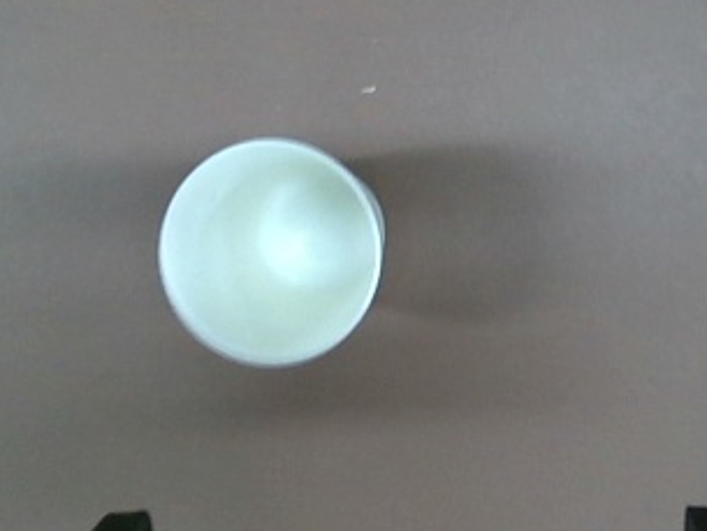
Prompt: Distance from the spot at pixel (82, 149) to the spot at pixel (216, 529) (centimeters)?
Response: approx. 17.7 centimeters

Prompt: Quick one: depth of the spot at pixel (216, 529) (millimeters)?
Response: approx. 415 millimeters

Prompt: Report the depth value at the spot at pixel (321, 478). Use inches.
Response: approx. 15.9 inches

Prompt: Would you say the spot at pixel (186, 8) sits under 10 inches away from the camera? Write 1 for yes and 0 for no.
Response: 0

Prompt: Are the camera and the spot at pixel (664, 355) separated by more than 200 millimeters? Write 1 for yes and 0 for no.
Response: 1

